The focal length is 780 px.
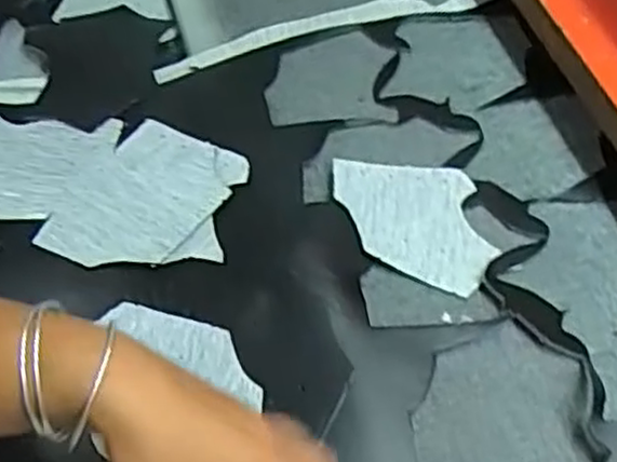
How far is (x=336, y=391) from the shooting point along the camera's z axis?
46.4cm

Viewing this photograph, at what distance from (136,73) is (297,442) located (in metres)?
0.365

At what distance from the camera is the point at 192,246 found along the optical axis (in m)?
0.531

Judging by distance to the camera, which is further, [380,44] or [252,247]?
[380,44]

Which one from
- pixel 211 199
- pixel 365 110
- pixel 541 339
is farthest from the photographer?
pixel 365 110

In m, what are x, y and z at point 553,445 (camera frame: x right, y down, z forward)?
(0.145, 0.127, 0.457)

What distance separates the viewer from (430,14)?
691 millimetres

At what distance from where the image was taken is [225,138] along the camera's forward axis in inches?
23.21

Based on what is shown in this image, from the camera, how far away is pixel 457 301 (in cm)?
51.9

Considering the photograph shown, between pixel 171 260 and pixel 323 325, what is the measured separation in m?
0.119

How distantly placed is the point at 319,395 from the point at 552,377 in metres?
0.148

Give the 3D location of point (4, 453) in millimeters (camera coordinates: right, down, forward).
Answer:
(-174, 128, 434)

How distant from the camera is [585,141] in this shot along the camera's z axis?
2.052 feet

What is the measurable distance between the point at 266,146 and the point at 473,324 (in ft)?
0.670

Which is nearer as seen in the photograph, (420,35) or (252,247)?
(252,247)

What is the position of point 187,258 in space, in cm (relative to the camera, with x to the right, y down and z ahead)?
(-8.2, 1.9, 52.7)

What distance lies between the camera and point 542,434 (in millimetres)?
462

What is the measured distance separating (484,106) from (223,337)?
29.4 cm

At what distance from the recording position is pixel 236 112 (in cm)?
60.8

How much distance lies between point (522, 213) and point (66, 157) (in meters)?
0.329

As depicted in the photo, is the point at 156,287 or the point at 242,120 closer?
the point at 156,287

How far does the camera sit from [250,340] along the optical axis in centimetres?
48.3

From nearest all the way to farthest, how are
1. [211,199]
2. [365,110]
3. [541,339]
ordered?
1. [541,339]
2. [211,199]
3. [365,110]
